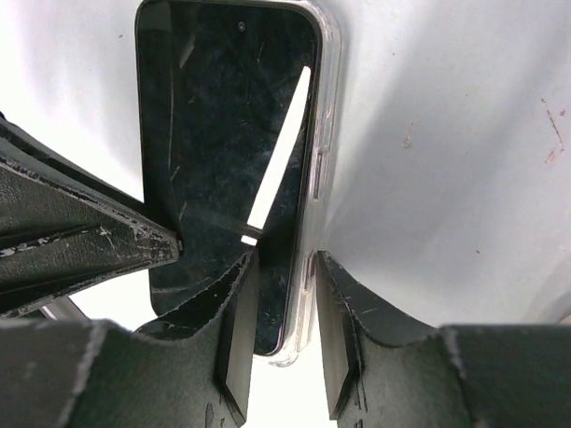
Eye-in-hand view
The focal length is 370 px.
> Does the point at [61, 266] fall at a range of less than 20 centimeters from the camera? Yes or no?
yes
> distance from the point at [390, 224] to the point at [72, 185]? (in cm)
roughly 11.7 centimeters
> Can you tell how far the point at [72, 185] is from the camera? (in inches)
roughly 5.3 inches
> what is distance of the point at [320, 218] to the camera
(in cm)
roughly 14.6 centimeters
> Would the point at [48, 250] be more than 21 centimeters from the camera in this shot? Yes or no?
no
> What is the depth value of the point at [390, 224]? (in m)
roughly 0.131 meters
